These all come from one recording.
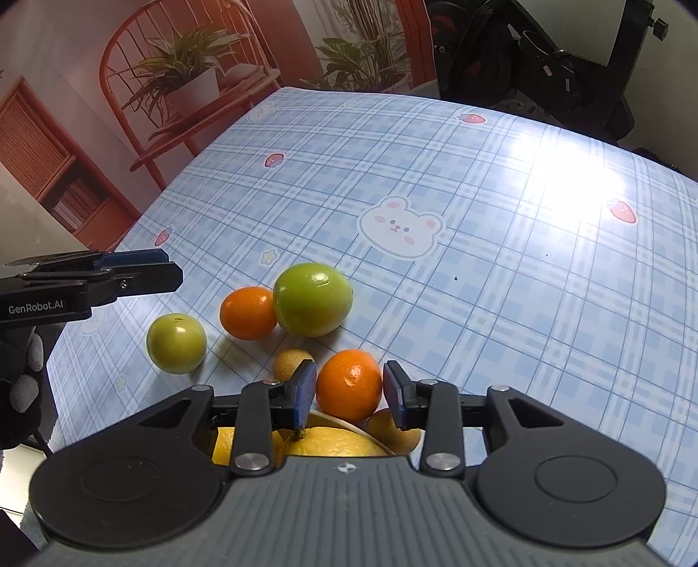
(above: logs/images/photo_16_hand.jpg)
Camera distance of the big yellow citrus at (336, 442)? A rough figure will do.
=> About 0.12 meters.
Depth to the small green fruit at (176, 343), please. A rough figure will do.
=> About 0.20 meters.
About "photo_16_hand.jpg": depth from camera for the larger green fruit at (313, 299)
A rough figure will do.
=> About 0.19 meters.
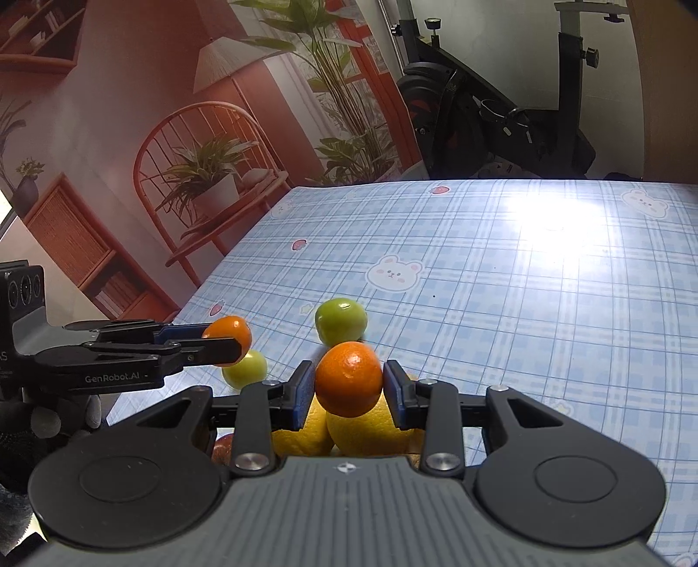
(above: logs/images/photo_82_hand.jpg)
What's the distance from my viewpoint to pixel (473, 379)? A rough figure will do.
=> About 0.24 meters.
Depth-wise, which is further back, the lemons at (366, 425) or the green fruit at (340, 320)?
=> The green fruit.
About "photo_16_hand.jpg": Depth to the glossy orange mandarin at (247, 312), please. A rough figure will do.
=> About 0.21 meters.
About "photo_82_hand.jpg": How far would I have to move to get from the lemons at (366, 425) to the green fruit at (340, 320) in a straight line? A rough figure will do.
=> About 0.12 meters.
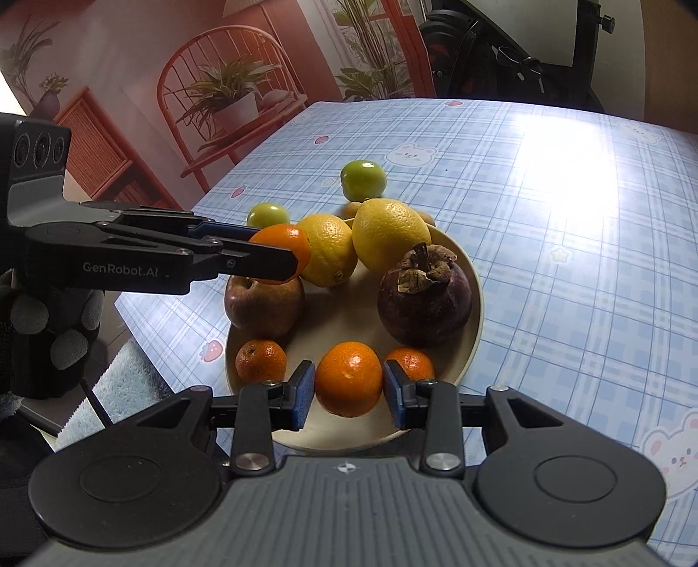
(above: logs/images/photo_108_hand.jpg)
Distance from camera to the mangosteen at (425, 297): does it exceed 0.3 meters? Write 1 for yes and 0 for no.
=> 0
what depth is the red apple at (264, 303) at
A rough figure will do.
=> About 0.23 meters.
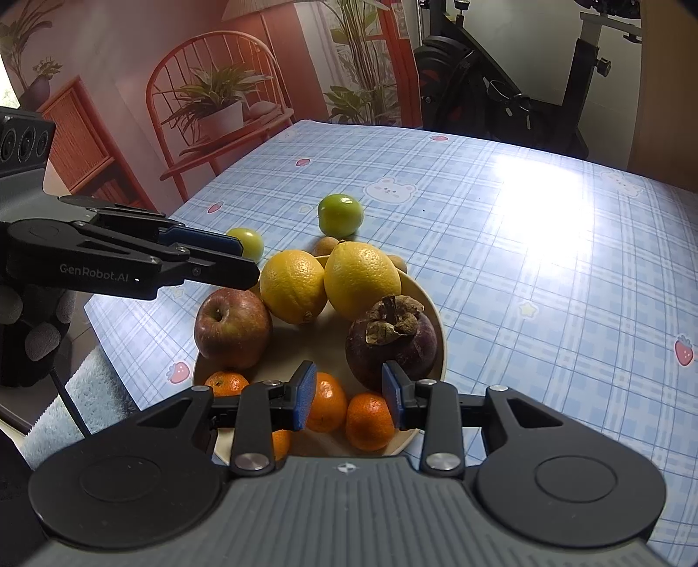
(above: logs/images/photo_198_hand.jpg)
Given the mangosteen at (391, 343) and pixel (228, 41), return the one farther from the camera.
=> Pixel (228, 41).
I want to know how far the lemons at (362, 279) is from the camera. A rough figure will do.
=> About 0.23 meters.
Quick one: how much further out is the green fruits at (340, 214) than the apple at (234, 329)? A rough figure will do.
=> About 0.10 meters.
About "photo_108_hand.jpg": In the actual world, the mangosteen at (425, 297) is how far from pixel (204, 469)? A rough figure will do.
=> About 0.15 meters.
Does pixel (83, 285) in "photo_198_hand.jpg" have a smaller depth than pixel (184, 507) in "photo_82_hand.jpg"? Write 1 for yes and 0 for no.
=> 0
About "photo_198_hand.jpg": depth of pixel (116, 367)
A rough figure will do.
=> About 0.31 meters.
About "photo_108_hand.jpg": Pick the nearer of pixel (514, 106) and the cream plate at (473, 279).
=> The cream plate at (473, 279).
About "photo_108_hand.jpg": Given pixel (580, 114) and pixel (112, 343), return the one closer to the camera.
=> Pixel (580, 114).
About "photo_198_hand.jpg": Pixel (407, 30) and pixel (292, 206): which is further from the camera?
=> Pixel (407, 30).
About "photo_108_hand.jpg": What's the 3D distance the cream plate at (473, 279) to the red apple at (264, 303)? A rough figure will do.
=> About 0.15 meters.
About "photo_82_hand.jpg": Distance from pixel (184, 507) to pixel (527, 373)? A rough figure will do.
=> About 0.25 meters.
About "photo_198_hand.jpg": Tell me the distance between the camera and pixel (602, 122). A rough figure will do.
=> About 0.79 meters.
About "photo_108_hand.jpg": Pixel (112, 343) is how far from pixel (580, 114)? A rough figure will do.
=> About 1.93 meters.
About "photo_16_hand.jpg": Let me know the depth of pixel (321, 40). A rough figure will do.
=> About 0.70 meters.
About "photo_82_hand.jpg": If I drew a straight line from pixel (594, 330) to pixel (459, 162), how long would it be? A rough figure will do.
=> About 1.13 meters.
